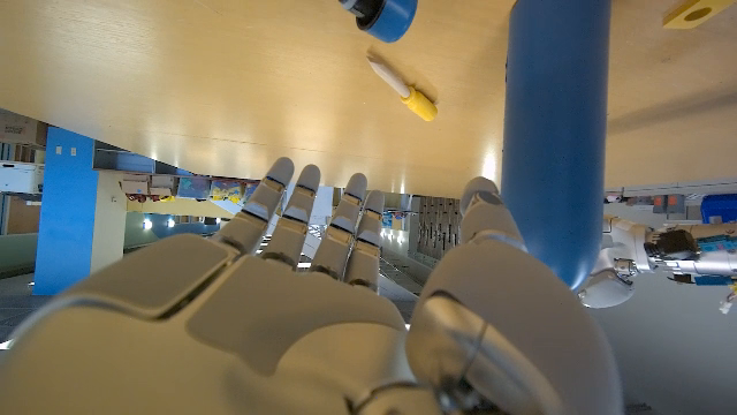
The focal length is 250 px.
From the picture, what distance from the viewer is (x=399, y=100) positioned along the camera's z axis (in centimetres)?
37.6

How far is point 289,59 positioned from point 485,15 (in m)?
0.207

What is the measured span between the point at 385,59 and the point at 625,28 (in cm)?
21.0

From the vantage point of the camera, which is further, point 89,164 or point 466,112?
point 89,164

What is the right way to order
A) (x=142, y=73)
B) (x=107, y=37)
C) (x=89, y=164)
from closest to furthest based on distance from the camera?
(x=107, y=37), (x=142, y=73), (x=89, y=164)

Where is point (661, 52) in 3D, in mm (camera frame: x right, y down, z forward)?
(284, -142, 244)

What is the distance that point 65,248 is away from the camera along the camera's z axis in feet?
13.273

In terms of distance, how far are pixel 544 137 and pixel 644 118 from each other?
0.368 m

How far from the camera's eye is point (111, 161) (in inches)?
164.96

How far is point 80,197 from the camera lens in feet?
13.362

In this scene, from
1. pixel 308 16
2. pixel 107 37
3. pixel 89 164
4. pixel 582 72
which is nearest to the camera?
pixel 582 72

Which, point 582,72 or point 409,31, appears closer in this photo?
point 582,72

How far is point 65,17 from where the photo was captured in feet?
0.871

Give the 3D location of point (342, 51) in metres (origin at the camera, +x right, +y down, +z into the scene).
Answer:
(-0.023, -0.162, 0.275)

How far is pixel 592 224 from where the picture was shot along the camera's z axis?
171 millimetres

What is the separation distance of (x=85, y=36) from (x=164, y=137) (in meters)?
0.474

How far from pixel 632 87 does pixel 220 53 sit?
0.488 meters

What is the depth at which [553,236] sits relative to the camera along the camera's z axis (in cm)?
17.5

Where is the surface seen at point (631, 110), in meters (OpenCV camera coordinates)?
(0.375, -0.134, 0.357)

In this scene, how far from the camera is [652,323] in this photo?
2796mm

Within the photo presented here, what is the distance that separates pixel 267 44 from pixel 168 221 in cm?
569.3

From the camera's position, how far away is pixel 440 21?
0.223 metres

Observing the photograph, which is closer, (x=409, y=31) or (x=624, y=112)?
(x=409, y=31)
